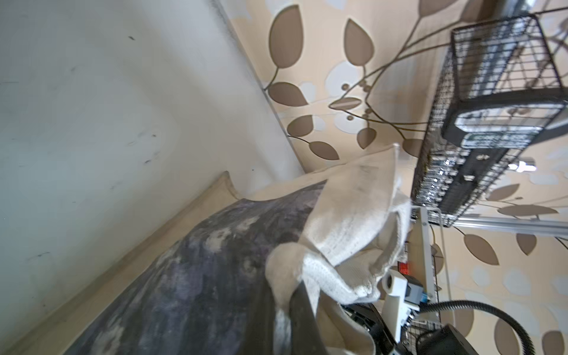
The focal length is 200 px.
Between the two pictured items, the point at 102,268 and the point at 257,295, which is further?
the point at 102,268

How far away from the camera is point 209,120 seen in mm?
319

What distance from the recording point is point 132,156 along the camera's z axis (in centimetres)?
22.0

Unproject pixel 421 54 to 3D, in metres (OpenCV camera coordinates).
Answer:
(0.248, -0.207, 0.355)

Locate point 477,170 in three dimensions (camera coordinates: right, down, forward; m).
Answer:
(0.325, -0.012, 0.331)

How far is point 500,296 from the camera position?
0.65m

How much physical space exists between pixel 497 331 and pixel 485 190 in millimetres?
581

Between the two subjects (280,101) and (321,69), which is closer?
(321,69)

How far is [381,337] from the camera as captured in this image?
0.29m

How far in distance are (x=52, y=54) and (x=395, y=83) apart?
1.629ft

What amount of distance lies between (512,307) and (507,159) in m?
0.66

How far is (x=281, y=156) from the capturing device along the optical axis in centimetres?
54.5

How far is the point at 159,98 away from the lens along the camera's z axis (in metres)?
0.25

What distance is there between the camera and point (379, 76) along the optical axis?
15.89 inches

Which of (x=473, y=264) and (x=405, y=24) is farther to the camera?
(x=473, y=264)

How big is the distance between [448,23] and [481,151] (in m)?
0.19

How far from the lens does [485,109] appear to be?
0.25 m

